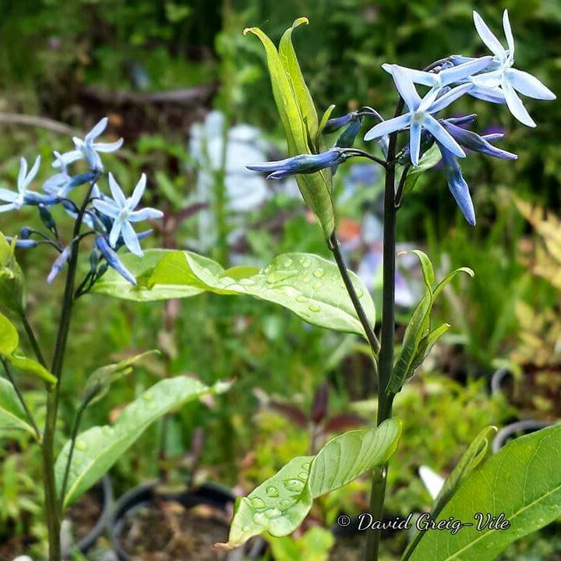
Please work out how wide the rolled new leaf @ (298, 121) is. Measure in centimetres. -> 1.2 cm.
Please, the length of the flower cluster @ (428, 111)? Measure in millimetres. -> 96 mm.
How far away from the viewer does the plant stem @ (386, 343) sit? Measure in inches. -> 18.1 in.
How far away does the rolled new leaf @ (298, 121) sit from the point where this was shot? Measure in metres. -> 0.439 m.
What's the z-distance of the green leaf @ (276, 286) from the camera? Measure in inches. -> 18.7 in.
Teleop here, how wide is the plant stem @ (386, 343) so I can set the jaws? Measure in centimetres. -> 0.5 cm.
